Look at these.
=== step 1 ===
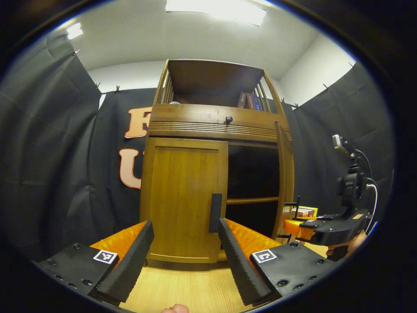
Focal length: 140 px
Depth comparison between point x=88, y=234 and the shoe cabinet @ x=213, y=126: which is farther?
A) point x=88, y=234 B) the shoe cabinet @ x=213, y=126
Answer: A
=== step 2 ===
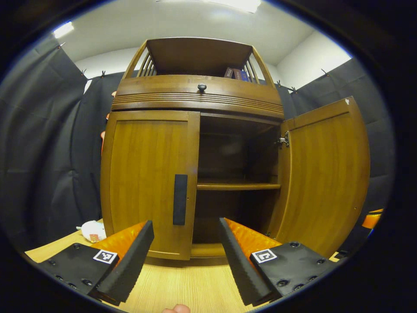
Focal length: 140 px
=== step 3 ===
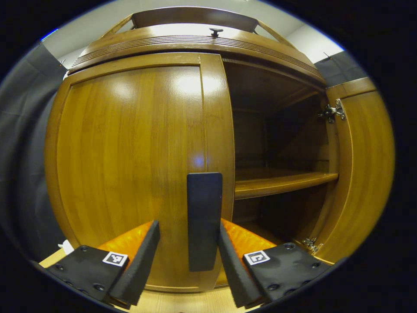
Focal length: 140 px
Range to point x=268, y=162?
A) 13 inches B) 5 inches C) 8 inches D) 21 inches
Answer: D
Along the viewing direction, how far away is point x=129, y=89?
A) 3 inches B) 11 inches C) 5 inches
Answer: C
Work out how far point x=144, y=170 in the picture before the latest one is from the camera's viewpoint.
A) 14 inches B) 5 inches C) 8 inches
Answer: A
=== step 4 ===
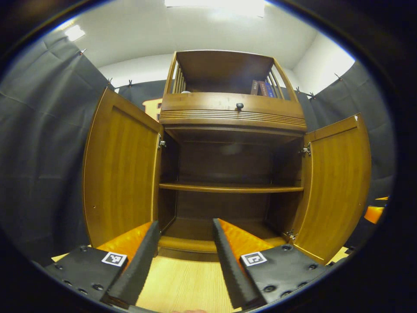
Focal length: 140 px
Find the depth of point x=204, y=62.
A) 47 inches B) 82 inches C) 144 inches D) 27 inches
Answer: D
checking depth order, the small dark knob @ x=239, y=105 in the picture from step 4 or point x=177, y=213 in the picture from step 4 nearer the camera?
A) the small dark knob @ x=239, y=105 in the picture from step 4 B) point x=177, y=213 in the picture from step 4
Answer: A
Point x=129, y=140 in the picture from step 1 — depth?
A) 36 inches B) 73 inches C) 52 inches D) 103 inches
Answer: A
